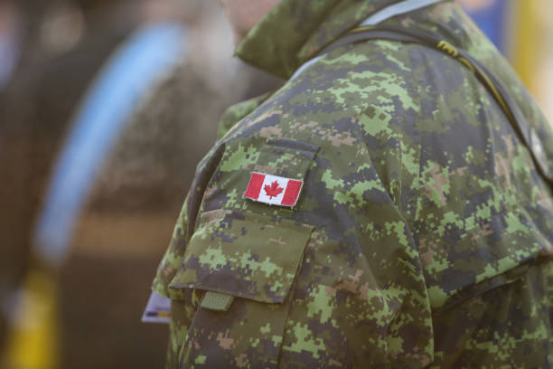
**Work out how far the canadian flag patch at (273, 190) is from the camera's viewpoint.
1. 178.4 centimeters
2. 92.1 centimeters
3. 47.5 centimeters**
2. 92.1 centimeters

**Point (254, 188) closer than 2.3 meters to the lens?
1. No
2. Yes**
2. Yes

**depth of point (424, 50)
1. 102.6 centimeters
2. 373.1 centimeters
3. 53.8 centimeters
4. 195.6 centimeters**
1. 102.6 centimeters

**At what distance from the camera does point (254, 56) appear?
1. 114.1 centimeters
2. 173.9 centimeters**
1. 114.1 centimeters

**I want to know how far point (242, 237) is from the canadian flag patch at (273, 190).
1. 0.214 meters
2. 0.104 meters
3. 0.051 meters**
3. 0.051 meters

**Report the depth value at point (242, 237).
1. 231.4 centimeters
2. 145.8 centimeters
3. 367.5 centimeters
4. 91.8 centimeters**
4. 91.8 centimeters

